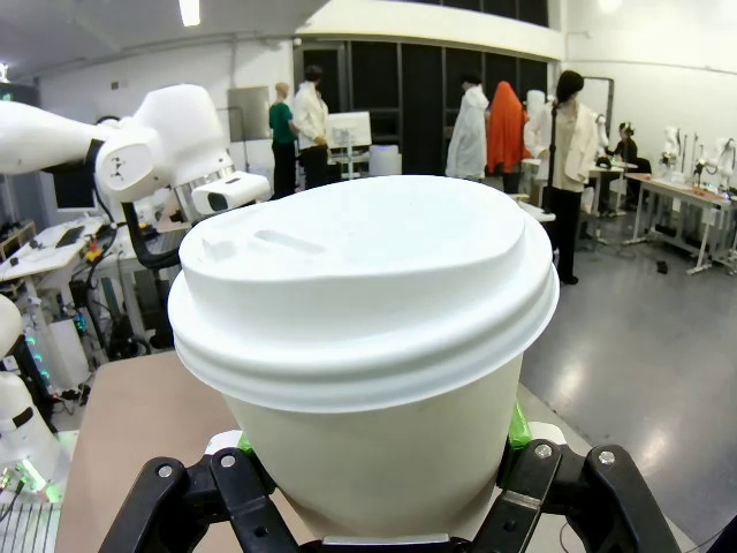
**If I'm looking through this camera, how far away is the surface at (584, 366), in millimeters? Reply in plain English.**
The depth of the surface at (584, 366) is 2242 millimeters.

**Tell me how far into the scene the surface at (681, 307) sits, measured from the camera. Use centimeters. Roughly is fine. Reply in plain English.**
Looking through the camera, the surface at (681, 307) is about 283 centimeters away.

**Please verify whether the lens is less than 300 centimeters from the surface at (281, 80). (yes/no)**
no

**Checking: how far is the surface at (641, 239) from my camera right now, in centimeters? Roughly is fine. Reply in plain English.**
The estimated depth of the surface at (641, 239) from the camera is 439 centimeters.

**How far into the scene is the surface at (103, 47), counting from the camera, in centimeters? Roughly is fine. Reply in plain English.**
In this image, the depth of the surface at (103, 47) is roughly 414 centimeters.

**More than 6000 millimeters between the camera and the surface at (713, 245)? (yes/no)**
no

